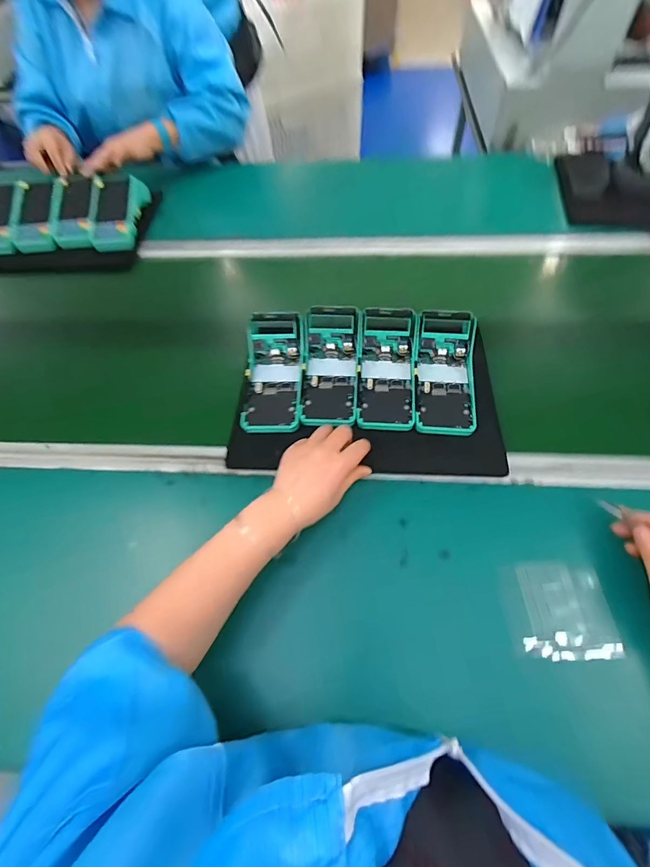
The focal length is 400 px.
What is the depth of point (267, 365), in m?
0.53
